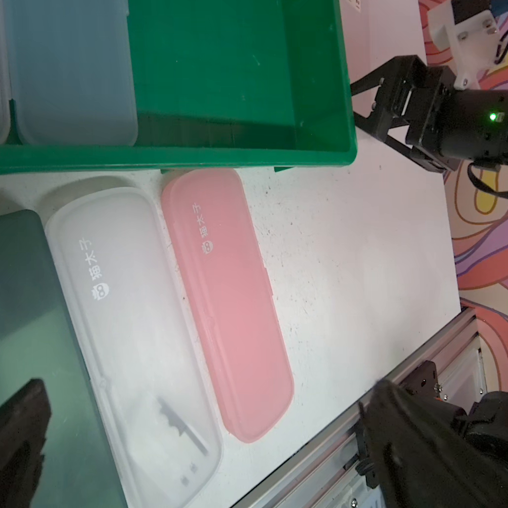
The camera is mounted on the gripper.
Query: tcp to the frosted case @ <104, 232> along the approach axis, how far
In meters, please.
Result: 0.126 m
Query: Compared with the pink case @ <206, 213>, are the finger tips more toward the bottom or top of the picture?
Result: bottom
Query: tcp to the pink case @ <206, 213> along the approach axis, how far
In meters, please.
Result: 0.173 m
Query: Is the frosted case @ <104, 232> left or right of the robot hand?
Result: left
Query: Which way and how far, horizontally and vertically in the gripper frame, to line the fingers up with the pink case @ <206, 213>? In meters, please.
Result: right by 0.001 m; down by 0.032 m
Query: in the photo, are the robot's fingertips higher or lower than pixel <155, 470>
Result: higher
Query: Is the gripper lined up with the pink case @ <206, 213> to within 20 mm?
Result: no
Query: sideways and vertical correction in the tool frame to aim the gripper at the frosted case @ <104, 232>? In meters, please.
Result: left by 0.067 m; down by 0.021 m
